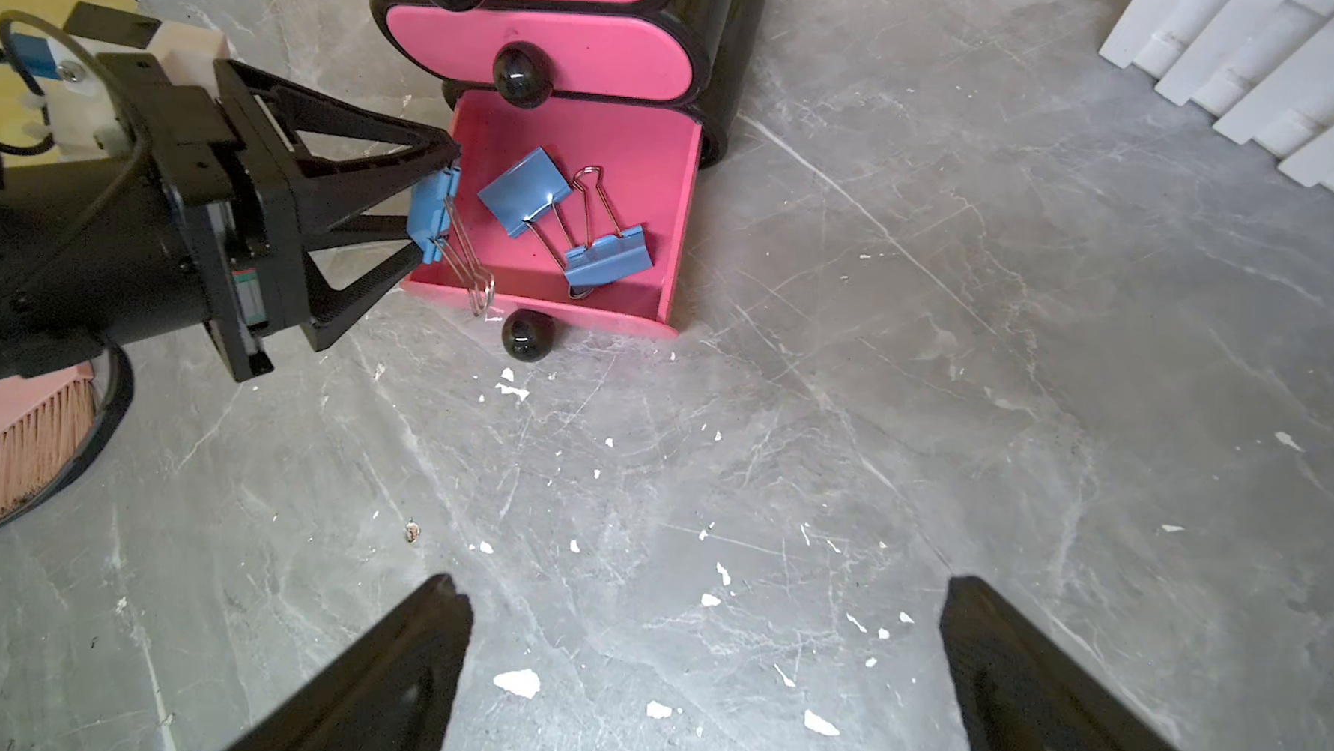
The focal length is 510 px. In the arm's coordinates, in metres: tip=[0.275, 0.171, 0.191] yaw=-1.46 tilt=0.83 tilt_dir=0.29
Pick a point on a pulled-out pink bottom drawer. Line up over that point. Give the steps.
Pulled-out pink bottom drawer: pixel (683, 205)
Going straight down, the gripper lands at: (765, 543)
Error right in the picture ≈ -0.037 m
Error up in the picture ≈ 0.167 m
Picture right, in the arm's axes = (cos(yaw), sin(yaw)) = (cos(-1.46), sin(-1.46)) = (0.111, -0.994)
Picture up, in the arm's axes = (-sin(yaw), cos(yaw)) = (0.994, 0.111)
Move = error right * picture right + error up * picture up = -0.037 * (0.111, -0.994) + 0.167 * (0.994, 0.111) = (0.162, 0.055) m
Target = tip + move = (0.275, 0.171) + (0.162, 0.055) = (0.437, 0.226) m
Distance to move = sqrt(0.162^2 + 0.055^2) = 0.171 m
Lined up to begin with (within 0.02 m)? 0.171 >= 0.02, so no
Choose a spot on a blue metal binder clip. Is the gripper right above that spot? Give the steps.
Blue metal binder clip: pixel (431, 216)
Going straight down, the gripper lands at: (765, 543)
Error right in the picture ≈ -0.149 m
Error up in the picture ≈ 0.139 m
Picture right, in the arm's axes = (cos(yaw), sin(yaw)) = (cos(-1.46), sin(-1.46)) = (0.111, -0.994)
Picture up, in the arm's axes = (-sin(yaw), cos(yaw)) = (0.994, 0.111)
Move = error right * picture right + error up * picture up = -0.149 * (0.111, -0.994) + 0.139 * (0.994, 0.111) = (0.122, 0.164) m
Target = tip + move = (0.275, 0.171) + (0.122, 0.164) = (0.397, 0.335) m
Distance to move = sqrt(0.122^2 + 0.164^2) = 0.204 m
Lined up (within 0.02 m)? 0.204 >= 0.02, so no
